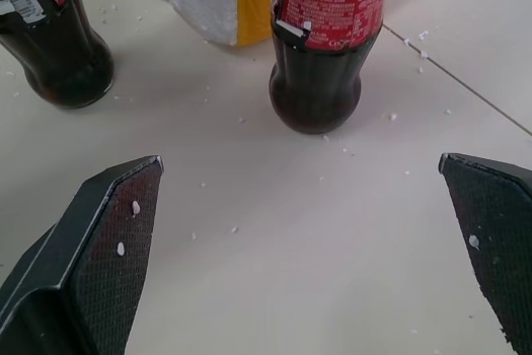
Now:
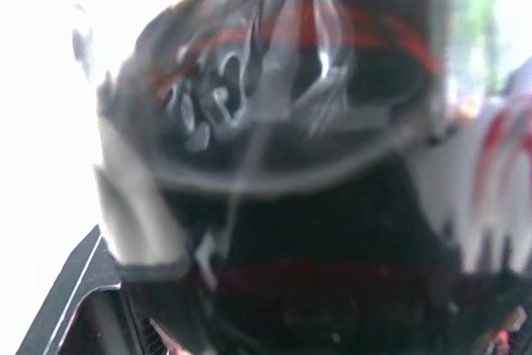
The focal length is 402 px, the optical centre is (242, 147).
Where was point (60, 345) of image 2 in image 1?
out of view
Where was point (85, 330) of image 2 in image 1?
on the gripper
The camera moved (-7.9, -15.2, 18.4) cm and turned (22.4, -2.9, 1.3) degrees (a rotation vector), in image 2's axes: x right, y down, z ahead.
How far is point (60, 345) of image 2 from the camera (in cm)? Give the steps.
Same point in image 1: out of view, so can't triangulate
Depth ≈ 5.6 cm
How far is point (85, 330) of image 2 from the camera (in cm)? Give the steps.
Same point in image 1: it moves with the camera, so can't triangulate
Depth ≈ 6.1 cm
